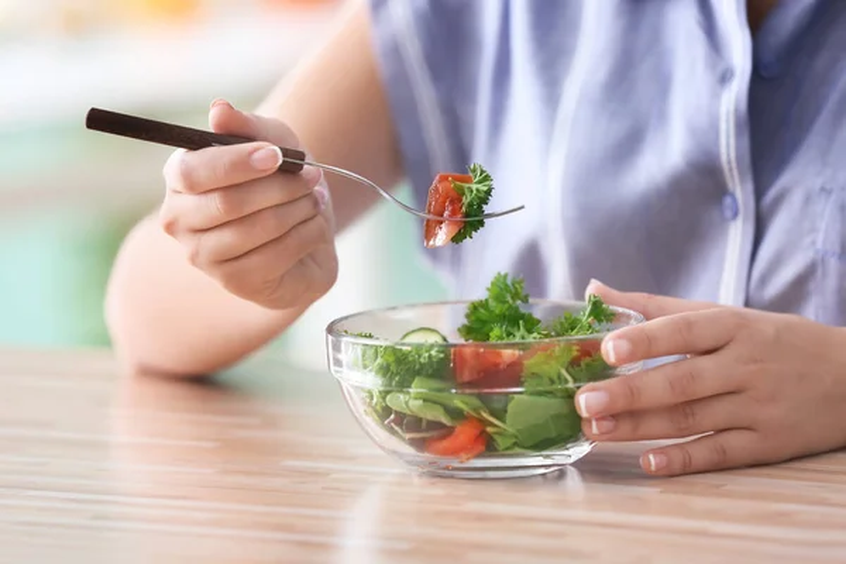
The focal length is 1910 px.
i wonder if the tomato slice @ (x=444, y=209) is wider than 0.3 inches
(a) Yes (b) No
a
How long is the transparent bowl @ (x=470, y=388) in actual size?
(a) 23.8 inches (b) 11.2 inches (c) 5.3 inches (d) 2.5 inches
c
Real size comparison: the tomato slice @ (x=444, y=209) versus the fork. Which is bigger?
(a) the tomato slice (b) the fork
b
